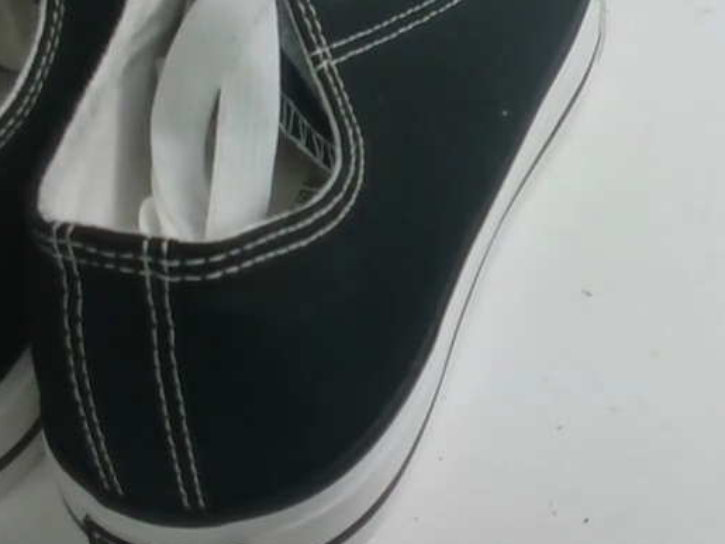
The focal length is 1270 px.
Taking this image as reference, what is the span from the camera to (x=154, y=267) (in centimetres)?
20.2

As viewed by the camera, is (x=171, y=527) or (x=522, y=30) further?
(x=522, y=30)

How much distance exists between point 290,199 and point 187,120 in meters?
0.03

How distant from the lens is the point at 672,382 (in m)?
0.28

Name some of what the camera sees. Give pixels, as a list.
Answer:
- black lace-up sneakers (266, 171)

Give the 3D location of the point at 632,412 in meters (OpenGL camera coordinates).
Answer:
(0.059, -0.031, -0.274)

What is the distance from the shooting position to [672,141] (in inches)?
13.26

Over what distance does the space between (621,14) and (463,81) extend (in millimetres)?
125

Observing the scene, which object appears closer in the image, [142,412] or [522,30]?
[142,412]

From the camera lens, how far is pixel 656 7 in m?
0.38

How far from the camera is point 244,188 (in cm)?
22.4

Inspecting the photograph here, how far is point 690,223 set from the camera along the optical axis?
0.31m

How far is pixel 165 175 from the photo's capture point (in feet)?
0.73

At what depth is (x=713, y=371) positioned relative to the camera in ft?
0.92

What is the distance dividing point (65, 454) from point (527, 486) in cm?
9.2

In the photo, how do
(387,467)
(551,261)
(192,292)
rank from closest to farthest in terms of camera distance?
(192,292) < (387,467) < (551,261)

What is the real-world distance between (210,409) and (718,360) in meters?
0.12

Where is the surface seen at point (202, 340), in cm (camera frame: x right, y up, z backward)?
(-2.5, -1.1, -20.8)
